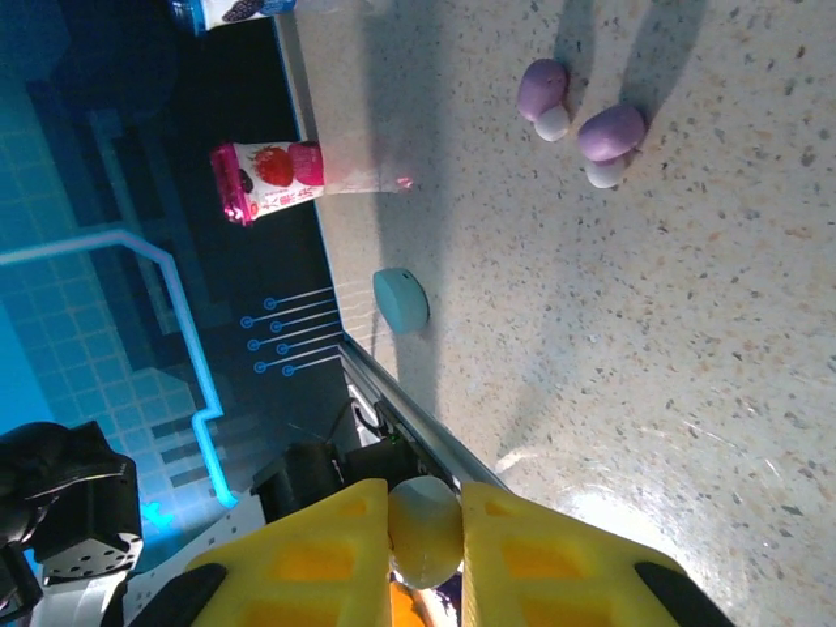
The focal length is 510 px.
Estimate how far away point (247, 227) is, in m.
0.727
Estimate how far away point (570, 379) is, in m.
0.229
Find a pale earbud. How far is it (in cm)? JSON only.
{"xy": [423, 528], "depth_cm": 8.5}
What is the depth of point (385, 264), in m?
0.453
